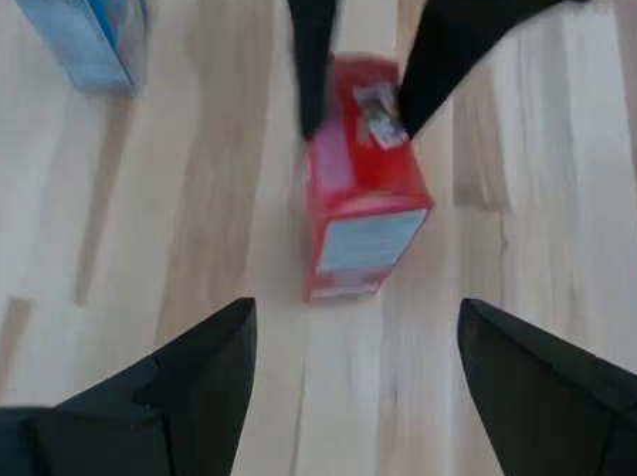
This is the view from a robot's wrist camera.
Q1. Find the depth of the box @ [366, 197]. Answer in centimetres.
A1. Approx. 16 centimeters.

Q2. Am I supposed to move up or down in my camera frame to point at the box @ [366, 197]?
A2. Up.

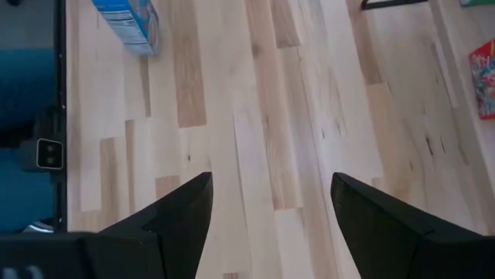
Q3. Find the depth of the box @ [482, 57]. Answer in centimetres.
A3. Approx. 24 centimeters.

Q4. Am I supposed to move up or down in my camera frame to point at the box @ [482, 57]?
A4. Up.

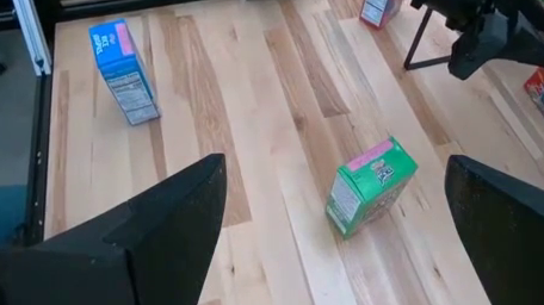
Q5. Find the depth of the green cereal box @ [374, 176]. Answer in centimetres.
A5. Approx. 38 centimeters.

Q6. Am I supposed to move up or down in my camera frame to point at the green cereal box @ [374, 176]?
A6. Down.

